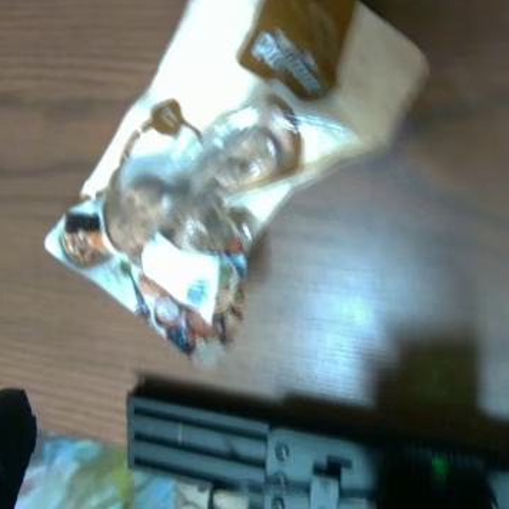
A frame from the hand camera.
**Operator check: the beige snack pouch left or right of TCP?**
right

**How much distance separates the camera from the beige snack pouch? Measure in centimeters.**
24.3

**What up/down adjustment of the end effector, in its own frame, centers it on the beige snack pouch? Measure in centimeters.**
up 4.7

